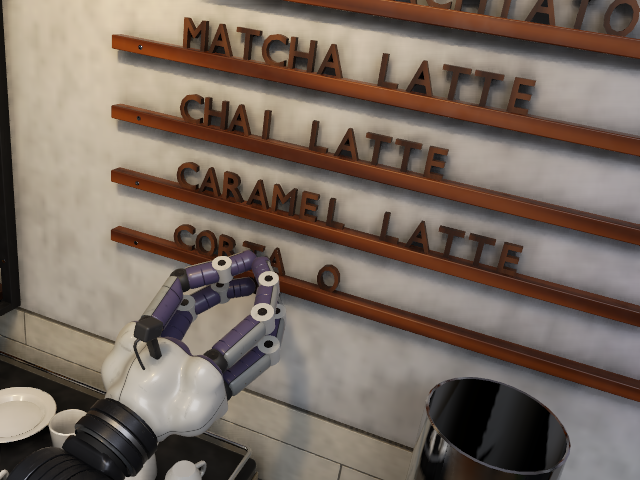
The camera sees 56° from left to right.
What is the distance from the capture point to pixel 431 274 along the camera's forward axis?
0.835 metres

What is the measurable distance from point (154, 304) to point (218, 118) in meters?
0.301

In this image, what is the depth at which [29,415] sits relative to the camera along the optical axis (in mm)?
1027

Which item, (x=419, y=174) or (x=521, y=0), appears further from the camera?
(x=419, y=174)

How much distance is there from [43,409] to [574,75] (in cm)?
97.7

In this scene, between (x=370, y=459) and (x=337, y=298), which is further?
(x=370, y=459)

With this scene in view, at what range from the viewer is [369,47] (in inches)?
30.05

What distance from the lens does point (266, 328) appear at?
712mm

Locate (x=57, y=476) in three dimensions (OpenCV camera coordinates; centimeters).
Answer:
(-25.0, 22.5, 57.1)

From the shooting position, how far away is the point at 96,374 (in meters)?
1.122

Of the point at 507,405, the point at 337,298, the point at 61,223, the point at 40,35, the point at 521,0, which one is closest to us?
the point at 521,0

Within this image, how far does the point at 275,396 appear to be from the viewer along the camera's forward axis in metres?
1.002

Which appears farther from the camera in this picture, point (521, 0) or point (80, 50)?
point (80, 50)

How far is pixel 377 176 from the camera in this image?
790 mm

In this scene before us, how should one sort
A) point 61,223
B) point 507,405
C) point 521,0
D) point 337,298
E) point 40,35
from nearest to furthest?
point 521,0 < point 507,405 < point 337,298 < point 40,35 < point 61,223

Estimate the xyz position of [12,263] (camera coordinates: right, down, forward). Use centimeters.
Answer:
(-56.1, 4.3, 109.3)

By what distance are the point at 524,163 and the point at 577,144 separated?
0.209ft

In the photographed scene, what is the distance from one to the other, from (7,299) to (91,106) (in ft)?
1.410

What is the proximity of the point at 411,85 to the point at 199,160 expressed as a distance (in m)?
0.343

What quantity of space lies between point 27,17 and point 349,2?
0.529 m

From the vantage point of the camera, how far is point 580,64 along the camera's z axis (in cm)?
68.8

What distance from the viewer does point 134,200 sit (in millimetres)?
970

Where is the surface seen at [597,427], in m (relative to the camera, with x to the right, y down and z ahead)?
(0.382, 0.258, 0.825)
